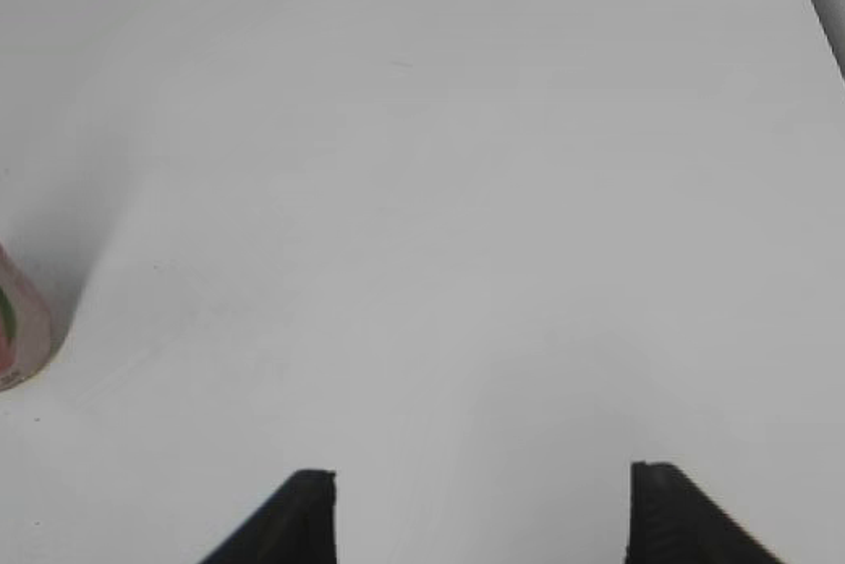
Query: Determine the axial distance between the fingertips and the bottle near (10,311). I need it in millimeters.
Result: 266 millimeters
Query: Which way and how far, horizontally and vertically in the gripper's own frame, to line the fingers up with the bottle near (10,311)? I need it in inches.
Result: 8.8 inches to the left, then 2.6 inches down
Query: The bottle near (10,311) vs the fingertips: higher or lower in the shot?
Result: higher
